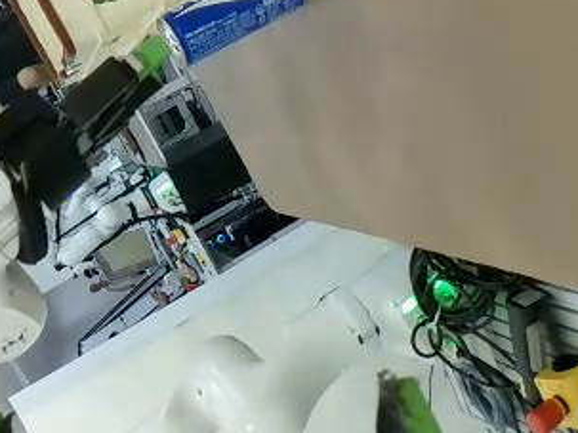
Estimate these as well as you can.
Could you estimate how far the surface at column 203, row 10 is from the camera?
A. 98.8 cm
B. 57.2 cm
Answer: B. 57.2 cm
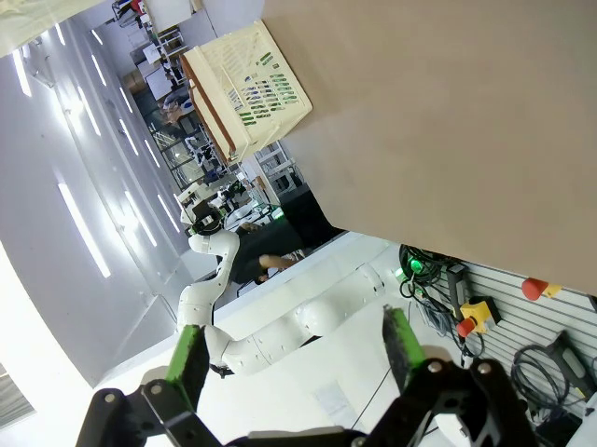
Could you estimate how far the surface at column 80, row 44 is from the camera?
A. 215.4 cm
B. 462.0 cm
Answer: B. 462.0 cm
